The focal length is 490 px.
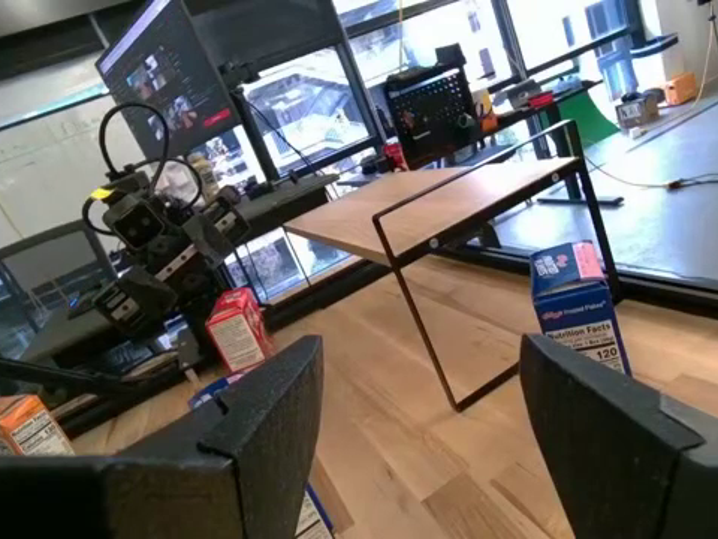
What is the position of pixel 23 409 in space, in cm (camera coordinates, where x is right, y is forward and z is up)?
(-32.8, 48.7, -13.7)

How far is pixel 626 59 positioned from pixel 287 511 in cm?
559.7

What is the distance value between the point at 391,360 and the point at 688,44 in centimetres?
565.4

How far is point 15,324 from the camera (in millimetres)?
1567

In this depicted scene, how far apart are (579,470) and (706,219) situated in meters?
2.893

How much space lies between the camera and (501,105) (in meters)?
2.786

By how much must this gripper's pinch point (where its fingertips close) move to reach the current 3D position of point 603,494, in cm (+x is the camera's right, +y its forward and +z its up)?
(2.1, -3.7, -1.6)

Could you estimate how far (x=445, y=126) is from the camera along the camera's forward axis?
93.54 inches

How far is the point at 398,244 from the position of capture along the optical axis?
0.391 metres

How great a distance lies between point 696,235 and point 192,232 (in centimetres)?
250.0

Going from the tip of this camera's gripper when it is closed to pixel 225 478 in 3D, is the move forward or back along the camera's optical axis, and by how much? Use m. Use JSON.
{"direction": "back", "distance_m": 0.051}

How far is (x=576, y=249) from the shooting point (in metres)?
0.305

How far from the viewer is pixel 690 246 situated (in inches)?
86.33

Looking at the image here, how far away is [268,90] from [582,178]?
10.904 feet

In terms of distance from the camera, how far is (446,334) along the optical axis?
539mm

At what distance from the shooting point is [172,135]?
4.328 ft

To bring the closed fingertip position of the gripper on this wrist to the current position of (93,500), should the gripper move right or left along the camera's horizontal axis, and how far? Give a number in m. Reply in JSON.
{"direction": "left", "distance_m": 0.036}

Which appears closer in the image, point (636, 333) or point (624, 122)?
point (636, 333)

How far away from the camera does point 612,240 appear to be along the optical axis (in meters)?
2.577

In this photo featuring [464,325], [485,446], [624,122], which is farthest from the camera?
[624,122]

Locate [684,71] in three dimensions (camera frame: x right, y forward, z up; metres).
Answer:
(3.229, 4.622, 1.967)

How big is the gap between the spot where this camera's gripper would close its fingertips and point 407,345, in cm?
45.1

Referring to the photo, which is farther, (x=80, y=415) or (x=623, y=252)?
(x=623, y=252)

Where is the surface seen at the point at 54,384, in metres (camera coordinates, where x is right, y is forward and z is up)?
(-0.409, 0.670, -0.154)

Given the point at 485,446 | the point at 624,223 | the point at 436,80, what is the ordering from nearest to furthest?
the point at 485,446, the point at 436,80, the point at 624,223

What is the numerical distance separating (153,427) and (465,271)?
46.0cm

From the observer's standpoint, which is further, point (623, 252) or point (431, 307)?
point (623, 252)
